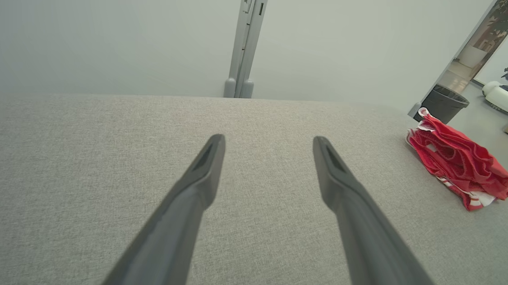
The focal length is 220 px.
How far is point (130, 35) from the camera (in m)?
0.60
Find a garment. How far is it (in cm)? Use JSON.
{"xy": [458, 160], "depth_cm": 37.7}
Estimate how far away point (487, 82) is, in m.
2.85
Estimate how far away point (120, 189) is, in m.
0.23
